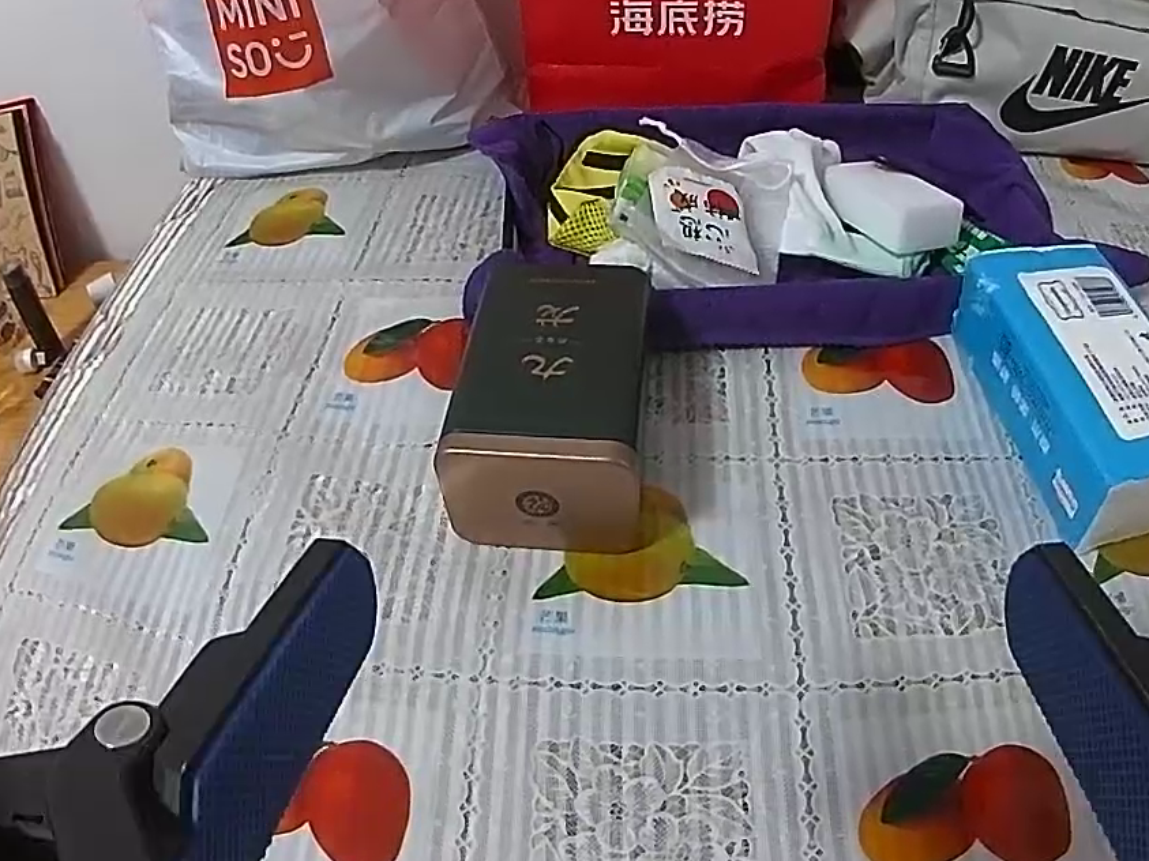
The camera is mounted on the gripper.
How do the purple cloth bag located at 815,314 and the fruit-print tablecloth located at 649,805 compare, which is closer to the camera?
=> It looks like the fruit-print tablecloth is nearer.
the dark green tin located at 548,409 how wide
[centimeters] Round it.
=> 8 centimeters or so.
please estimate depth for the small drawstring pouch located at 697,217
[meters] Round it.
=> Approximately 0.46 meters.
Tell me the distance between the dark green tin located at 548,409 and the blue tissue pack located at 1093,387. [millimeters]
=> 243 millimeters or so.
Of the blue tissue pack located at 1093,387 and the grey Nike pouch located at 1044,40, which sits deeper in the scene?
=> The grey Nike pouch is the farther one.
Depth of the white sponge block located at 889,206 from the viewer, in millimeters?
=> Somewhere near 475 millimeters.
